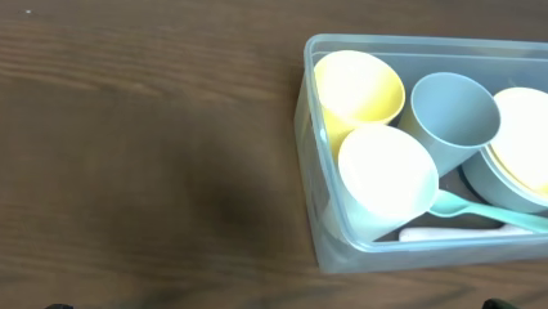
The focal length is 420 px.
[request] Is pixel [4, 58] set back farther from the camera than pixel [465, 31]? True or false?
[reply] False
[request] Pixel [461, 140] closer than 20 centimetres to the lens? True or false?
[reply] False
[request] What's the z-distance of pixel [287, 264] from the camera?
[reply] Around 34.2 centimetres.
[request] Does the camera see pixel [251, 86] from a shorter distance than pixel [381, 59]? True or false?
[reply] False
[request] what depth is pixel [134, 76] at
[reply] Approximately 41.4 centimetres.
